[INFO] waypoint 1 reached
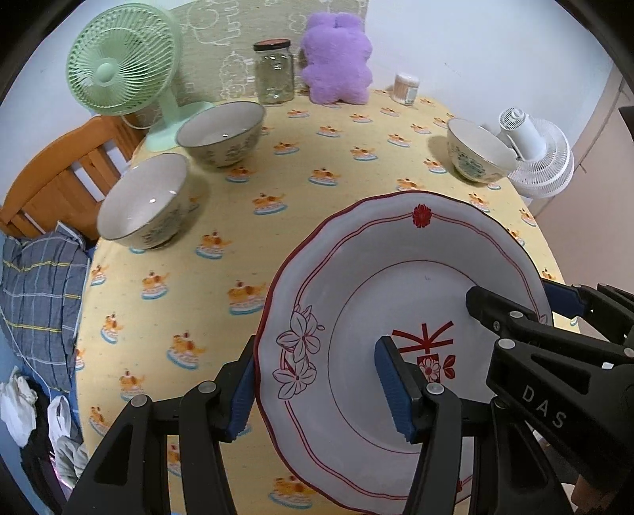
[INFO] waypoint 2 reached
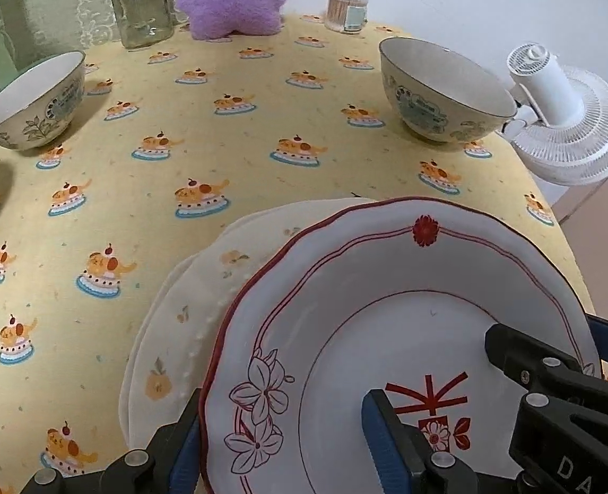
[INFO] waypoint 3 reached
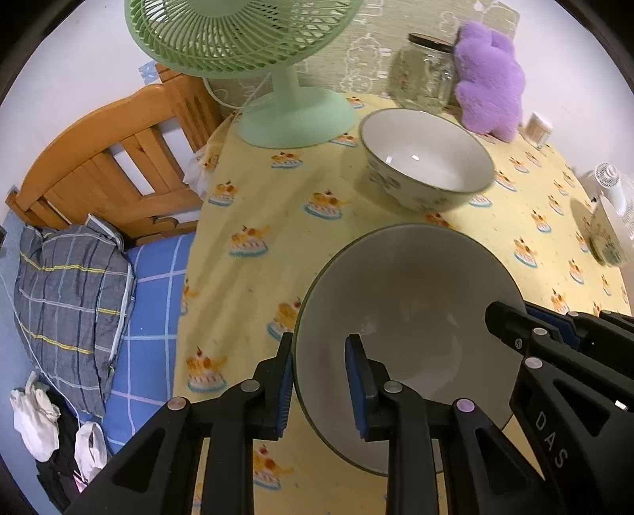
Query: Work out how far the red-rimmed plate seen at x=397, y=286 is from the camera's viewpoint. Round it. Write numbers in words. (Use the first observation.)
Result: Thirteen centimetres.
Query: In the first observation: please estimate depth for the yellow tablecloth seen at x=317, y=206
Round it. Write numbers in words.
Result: Twenty-eight centimetres.
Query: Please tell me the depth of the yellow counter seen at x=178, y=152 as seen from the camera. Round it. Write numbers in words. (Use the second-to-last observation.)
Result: Twenty-four centimetres.
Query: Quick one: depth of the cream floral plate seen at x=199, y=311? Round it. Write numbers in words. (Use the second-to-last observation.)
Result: Thirteen centimetres.
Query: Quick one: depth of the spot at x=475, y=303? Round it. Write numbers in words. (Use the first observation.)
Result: Twelve centimetres.
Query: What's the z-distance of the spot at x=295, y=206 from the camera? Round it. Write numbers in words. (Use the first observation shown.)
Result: Twenty-seven centimetres.
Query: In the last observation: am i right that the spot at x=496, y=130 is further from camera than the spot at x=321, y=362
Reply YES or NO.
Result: YES.
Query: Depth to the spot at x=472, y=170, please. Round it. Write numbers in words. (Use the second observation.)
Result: Twenty-seven centimetres.
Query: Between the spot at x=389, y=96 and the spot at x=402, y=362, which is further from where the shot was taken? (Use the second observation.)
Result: The spot at x=389, y=96.
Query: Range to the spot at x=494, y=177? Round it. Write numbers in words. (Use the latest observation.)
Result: Fifteen centimetres.
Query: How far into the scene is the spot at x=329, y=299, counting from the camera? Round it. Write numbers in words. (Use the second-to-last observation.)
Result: Twelve centimetres.
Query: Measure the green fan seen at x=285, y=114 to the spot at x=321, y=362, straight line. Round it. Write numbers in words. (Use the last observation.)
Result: Thirty-one centimetres.
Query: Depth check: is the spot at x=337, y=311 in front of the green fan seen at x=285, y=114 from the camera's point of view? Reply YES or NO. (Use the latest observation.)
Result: YES.
